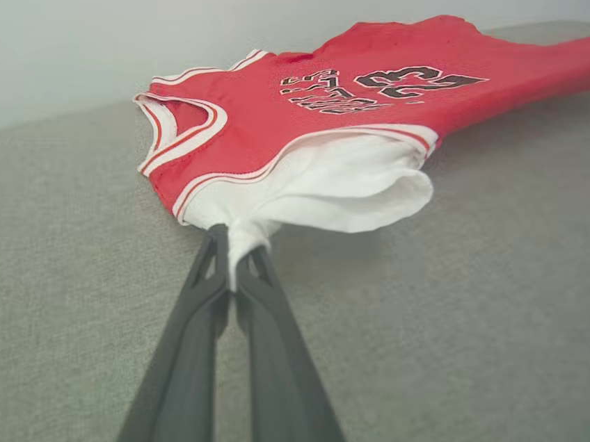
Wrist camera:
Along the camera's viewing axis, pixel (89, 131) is 12.3 in out.
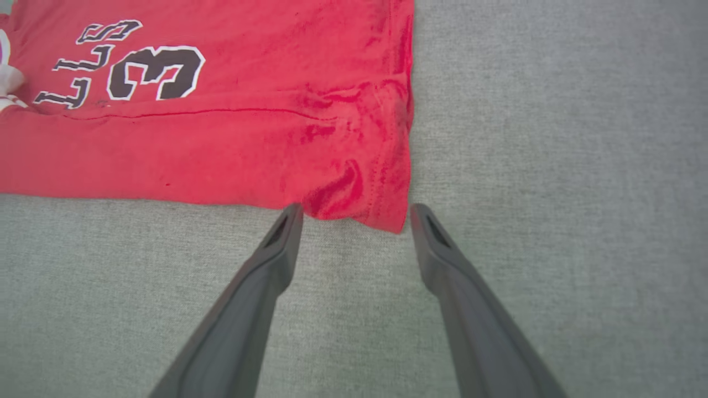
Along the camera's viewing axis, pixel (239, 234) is 6.0 in out.
